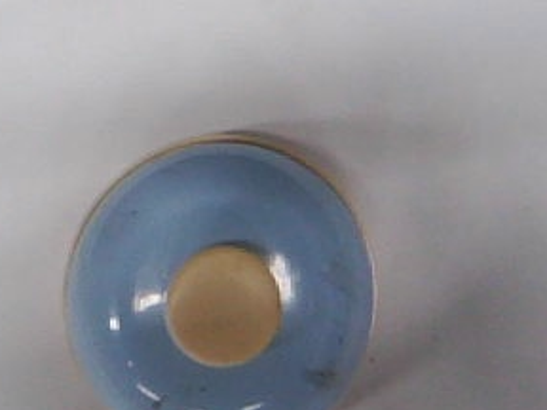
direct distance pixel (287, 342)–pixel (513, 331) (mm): 62
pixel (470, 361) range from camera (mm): 206
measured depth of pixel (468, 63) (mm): 209
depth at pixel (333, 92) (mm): 208
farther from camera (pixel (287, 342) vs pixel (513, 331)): pixel (513, 331)
